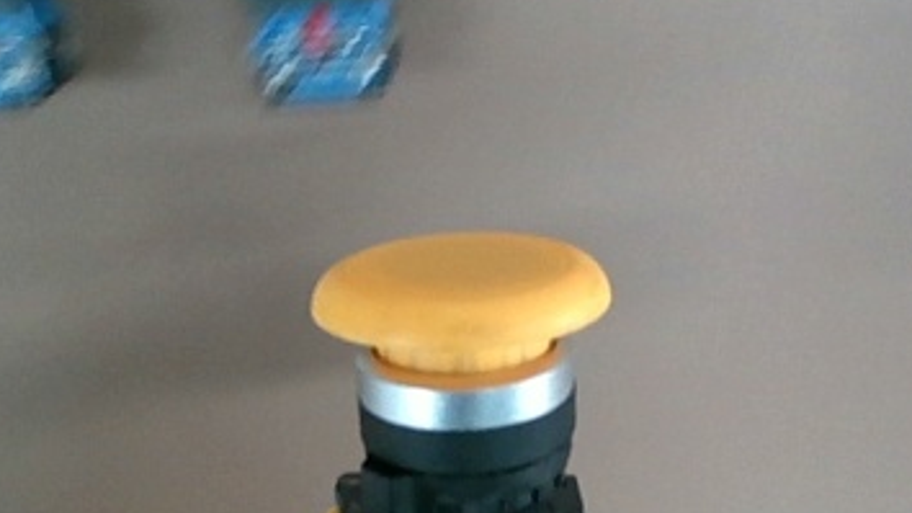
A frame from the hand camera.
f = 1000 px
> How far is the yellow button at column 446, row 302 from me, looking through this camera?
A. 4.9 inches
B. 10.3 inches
A
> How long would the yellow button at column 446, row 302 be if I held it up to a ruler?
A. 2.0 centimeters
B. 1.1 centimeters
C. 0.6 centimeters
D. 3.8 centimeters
D
